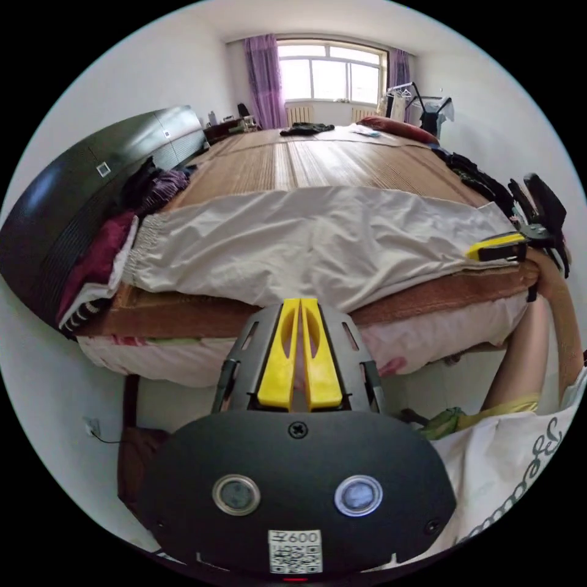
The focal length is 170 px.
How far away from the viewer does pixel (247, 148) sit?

Approx. 45 in.

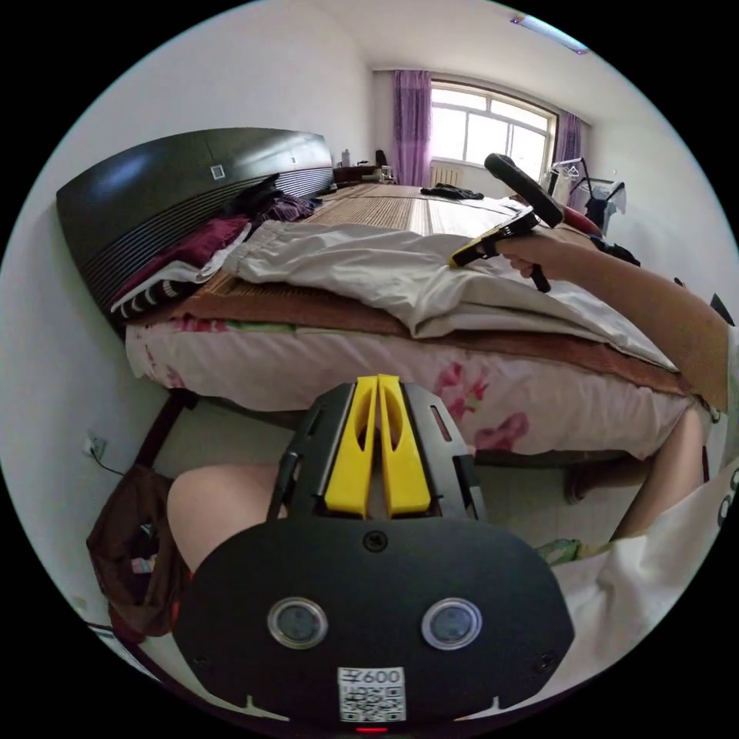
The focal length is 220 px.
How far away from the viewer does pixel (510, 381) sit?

Approx. 14 in.

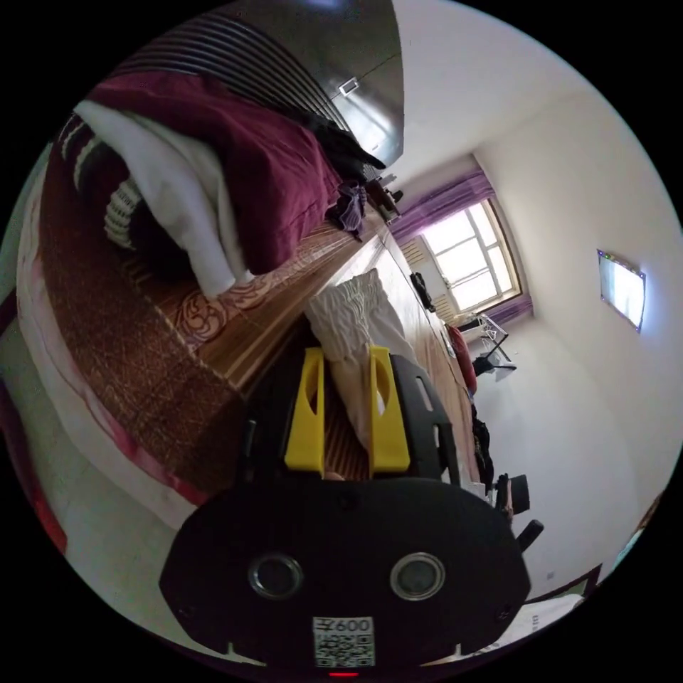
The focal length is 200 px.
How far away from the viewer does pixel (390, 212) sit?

Approx. 112 in.

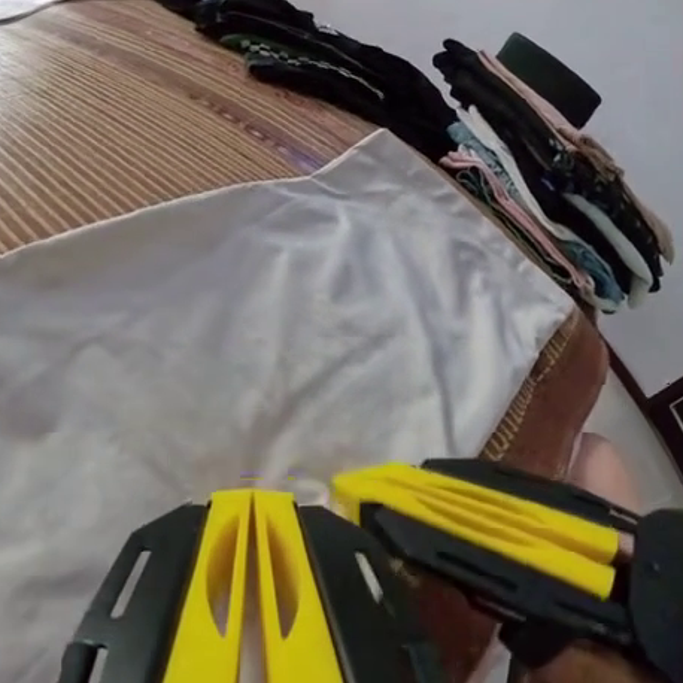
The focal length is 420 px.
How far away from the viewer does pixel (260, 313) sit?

Approx. 13 in.

